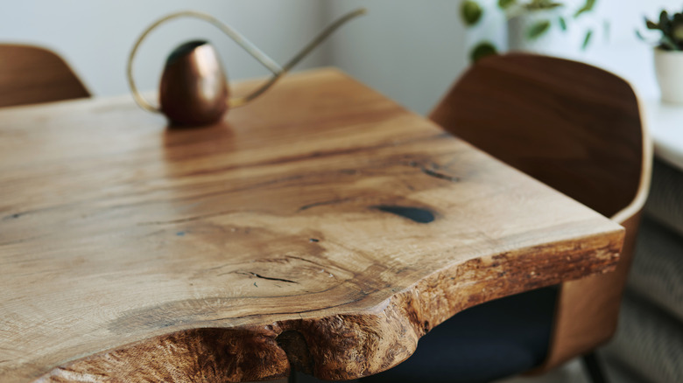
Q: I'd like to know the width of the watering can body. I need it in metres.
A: 0.1
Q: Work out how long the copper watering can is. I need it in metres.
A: 0.3
